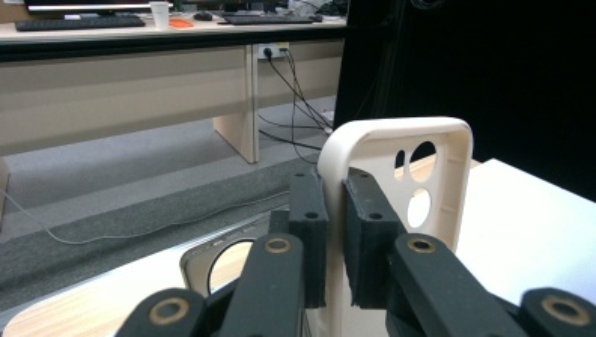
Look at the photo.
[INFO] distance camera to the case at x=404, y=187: 6.3 inches.
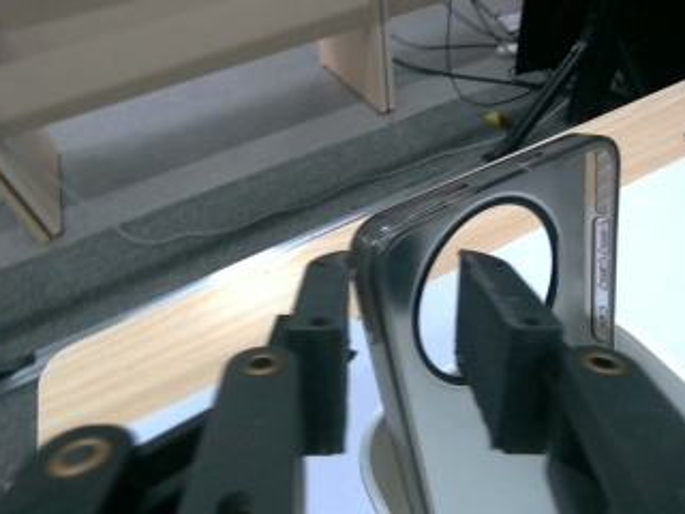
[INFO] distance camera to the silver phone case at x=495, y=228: 13.5 inches.
